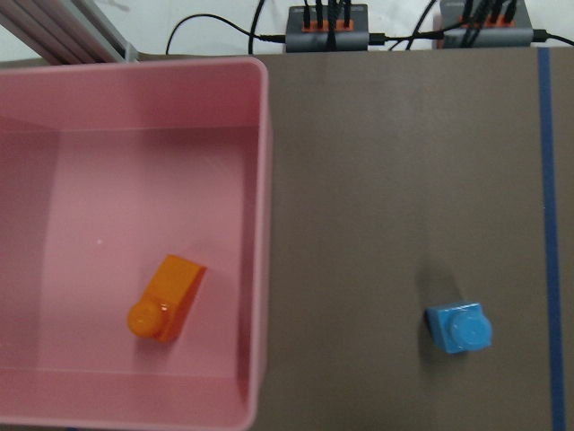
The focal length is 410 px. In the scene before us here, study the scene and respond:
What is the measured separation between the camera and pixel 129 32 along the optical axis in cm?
53.6

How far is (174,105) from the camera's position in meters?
0.345

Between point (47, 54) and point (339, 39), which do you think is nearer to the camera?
point (47, 54)

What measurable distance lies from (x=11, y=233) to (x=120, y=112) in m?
0.157

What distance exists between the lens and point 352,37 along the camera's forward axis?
0.465 m

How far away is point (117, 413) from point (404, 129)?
1.021ft

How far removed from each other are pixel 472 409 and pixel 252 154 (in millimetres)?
277

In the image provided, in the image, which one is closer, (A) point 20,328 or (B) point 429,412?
(B) point 429,412

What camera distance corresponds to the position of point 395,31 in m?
0.496

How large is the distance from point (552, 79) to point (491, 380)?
0.261 meters

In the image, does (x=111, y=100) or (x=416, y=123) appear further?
(x=416, y=123)

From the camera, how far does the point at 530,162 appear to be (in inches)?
13.84

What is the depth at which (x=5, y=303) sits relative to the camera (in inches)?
14.72

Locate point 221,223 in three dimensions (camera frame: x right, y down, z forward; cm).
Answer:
(-5.9, 0.8, 36.7)

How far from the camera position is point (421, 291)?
1.126ft

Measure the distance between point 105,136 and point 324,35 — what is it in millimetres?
262

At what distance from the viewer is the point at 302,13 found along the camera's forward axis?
1.601 feet

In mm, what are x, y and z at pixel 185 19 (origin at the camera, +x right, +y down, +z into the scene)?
(-131, -249, 529)

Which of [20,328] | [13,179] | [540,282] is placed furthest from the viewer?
[13,179]

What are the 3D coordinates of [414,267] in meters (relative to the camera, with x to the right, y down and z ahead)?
(0.106, 0.044, 0.347)

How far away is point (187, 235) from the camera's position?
36.8 cm

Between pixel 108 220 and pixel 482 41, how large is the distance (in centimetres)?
42.7

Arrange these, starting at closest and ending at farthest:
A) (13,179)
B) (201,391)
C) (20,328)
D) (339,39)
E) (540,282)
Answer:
(201,391)
(540,282)
(20,328)
(13,179)
(339,39)
